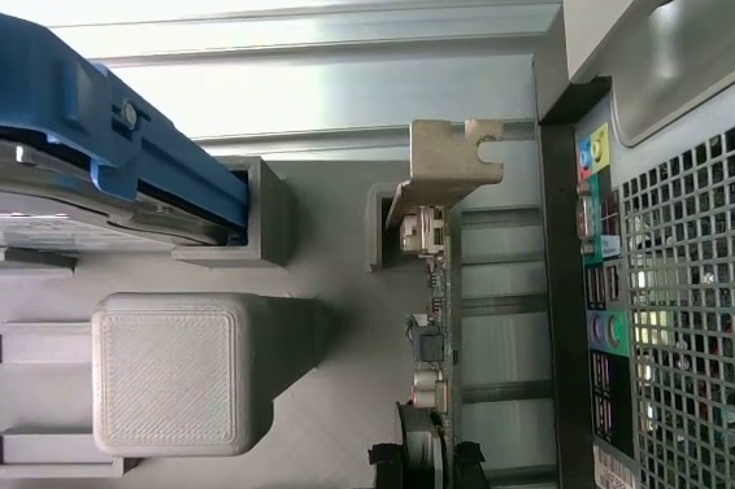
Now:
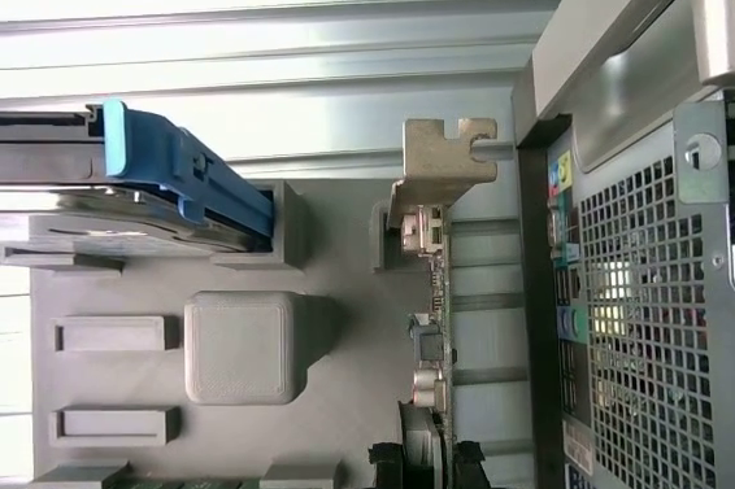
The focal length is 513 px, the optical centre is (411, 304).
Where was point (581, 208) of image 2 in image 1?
[623, 191]
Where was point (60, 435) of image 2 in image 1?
out of view
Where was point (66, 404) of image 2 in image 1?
[7, 426]
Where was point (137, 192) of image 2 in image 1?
[18, 147]
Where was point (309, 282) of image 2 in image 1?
[295, 282]
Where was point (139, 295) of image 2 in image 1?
[95, 297]
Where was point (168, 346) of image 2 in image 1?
hidden
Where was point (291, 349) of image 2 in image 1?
[246, 372]
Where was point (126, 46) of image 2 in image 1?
[81, 6]
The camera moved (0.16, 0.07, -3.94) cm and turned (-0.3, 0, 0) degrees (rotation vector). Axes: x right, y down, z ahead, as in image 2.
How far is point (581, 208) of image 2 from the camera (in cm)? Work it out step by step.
Match in image 1: (623, 191)
Lens distortion: small
With the camera's turn undone = (623, 191) rotated by (0.3, 0, 0) degrees = (623, 188)
Disparity in x = 623 − 581 = 42 px
Pixels from centre = 623 − 411 = 212 px
Depth = (focal length × move right − pixels from centre × move ahead) / disparity = (513 × 0.16 − 212 × (-3.94)) / 42 = (82.08 − (-835.28)) / 42 = 917.36 / 42 = 21.8 cm
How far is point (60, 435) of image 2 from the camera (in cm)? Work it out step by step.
Match in image 1: out of view, so can't triangulate
Depth ≈ 25.1 cm
